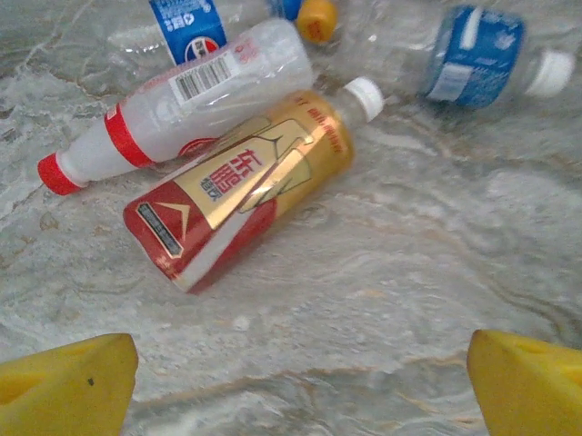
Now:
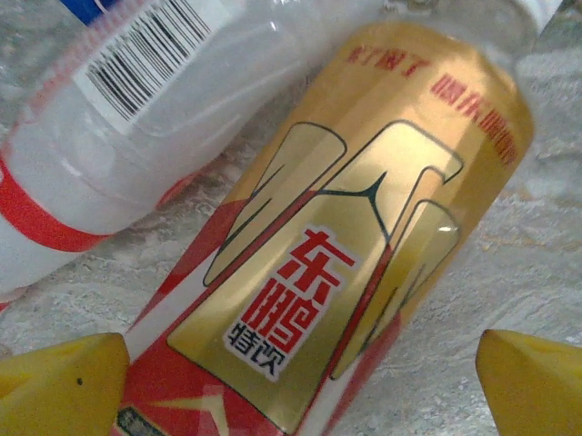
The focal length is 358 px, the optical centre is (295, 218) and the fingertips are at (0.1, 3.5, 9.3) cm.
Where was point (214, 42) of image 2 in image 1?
[231, 80]
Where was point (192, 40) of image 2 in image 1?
[223, 77]
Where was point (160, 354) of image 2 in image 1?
[168, 185]
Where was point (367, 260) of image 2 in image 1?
[267, 165]
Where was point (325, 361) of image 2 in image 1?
[238, 201]
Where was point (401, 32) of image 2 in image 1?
[305, 92]
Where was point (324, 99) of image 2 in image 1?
[269, 109]
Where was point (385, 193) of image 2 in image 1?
[280, 142]
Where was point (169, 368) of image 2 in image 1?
[170, 190]
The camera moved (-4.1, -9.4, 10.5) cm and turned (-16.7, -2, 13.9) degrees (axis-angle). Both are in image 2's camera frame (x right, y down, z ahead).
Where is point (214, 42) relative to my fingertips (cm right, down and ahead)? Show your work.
Match in image 1: (231, 80)
Lens distortion: small
With the camera's turn undone = (231, 80) rotated by (16.7, 2, -13.9) degrees = (184, -33)
Parallax in y = -33 - 42 = -75 px
Pixels from centre = -33 - 218 = -251 px
Depth = (focal length * move down - pixels from centre * move ahead) / parallax = (358 * (-9.4) - (-251) * 10.5) / (-75) = (-3365.2 - (-2635.5)) / (-75) = -729.7 / (-75) = 9.7 cm
Right of the camera = (x - centre x) * depth / focal length = (214 - 295) * 9.7 / 358 = -2.2 cm
Down from the camera = (y - centre y) * depth / focal length = (42 - 218) * 9.7 / 358 = -4.8 cm
From the fingertips = (right, down, depth) - fingertips = (-2.2, -4.8, 9.7) - (0.1, 3.5, 9.3) = (-2.3, -8.3, 0.4) cm
Between the fingers? no
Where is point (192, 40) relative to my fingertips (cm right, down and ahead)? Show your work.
Match in image 1: (223, 77)
Lens distortion: small
With the camera's turn undone = (223, 77) rotated by (16.7, 2, -13.9) degrees = (174, -35)
Parallax in y = -35 - 40 = -75 px
Pixels from centre = -35 - 218 = -253 px
Depth = (focal length * move down - pixels from centre * move ahead) / parallax = (358 * (-9.4) - (-253) * 10.5) / (-75) = (-3365.2 - (-2656.5)) / (-75) = -708.7 / (-75) = 9.4 cm
Right of the camera = (x - centre x) * depth / focal length = (192 - 295) * 9.4 / 358 = -2.7 cm
Down from the camera = (y - centre y) * depth / focal length = (40 - 218) * 9.4 / 358 = -4.7 cm
From the fingertips = (right, down, depth) - fingertips = (-2.7, -4.7, 9.4) - (0.1, 3.5, 9.3) = (-2.8, -8.2, 0.1) cm
Between the fingers? no
